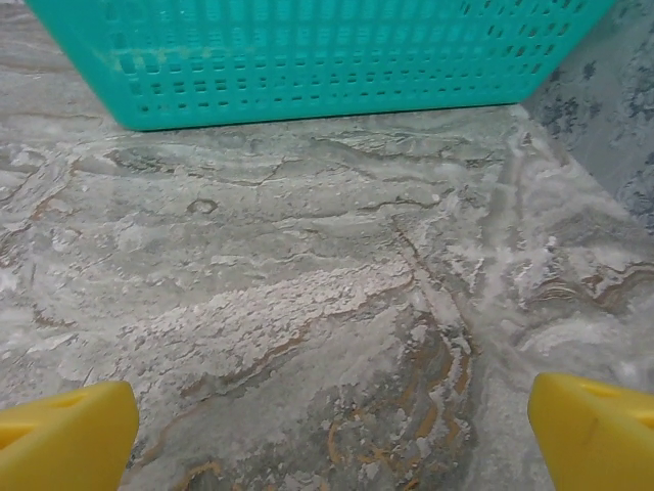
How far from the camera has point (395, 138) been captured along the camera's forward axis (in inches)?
9.87

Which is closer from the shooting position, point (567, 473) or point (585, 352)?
point (567, 473)

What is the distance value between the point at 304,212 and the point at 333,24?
0.299ft

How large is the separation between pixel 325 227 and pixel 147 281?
8.4cm

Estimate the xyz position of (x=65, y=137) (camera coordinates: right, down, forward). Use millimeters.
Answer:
(-149, -61, 224)

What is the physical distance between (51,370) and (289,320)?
0.287 ft

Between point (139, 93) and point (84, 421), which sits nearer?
point (84, 421)

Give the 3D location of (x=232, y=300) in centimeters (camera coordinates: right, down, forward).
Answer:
(-4.0, 2.3, 16.7)

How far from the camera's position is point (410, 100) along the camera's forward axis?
0.25m

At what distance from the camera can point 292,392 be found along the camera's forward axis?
0.475 feet

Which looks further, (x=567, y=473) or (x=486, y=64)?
(x=486, y=64)

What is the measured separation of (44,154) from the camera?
213 mm

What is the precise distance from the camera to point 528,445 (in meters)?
0.14

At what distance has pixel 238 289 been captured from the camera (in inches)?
6.70

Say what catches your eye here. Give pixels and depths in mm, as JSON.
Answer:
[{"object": "teal basket", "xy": [318, 61], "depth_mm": 208}]

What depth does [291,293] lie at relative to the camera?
0.17 metres

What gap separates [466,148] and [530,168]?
0.133 feet

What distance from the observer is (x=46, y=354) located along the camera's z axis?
0.477 feet
